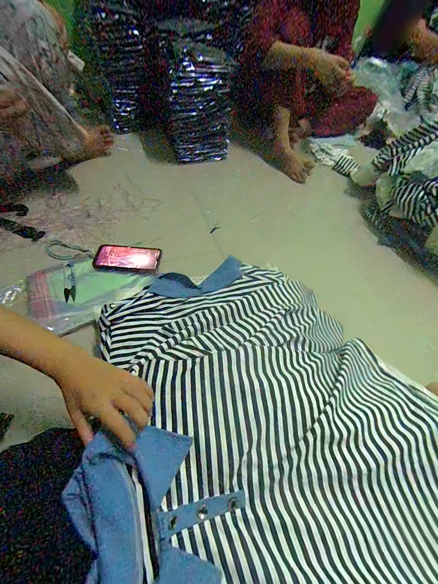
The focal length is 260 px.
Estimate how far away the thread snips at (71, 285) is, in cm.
63.7
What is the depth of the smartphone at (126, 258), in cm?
69.0
